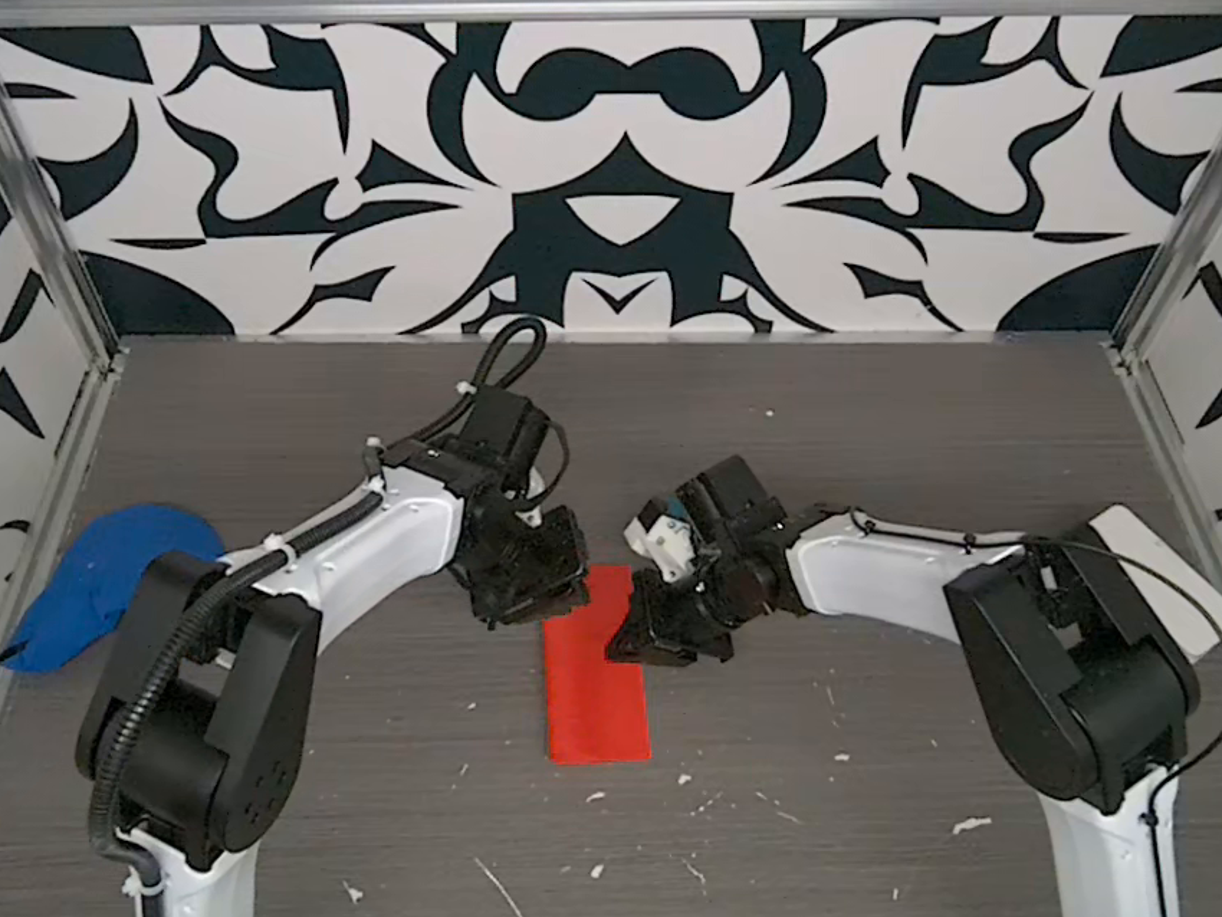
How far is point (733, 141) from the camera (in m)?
1.10
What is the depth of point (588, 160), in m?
1.11
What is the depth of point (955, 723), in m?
0.60
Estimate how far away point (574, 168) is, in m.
1.12
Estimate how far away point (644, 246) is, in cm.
118.7
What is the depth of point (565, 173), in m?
1.12
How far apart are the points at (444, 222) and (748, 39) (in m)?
0.36
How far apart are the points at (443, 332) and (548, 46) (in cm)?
37.8
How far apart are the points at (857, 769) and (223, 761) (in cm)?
58.8
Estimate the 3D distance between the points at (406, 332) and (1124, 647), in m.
0.90
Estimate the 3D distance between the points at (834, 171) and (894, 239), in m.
0.12
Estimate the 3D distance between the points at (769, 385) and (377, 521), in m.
0.73
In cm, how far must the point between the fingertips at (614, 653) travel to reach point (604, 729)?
7.3
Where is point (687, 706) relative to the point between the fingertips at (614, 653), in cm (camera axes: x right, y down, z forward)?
6.4, 4.2, -2.8
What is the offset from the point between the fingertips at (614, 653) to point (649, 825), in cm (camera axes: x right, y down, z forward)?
2.5, 12.4, -9.3
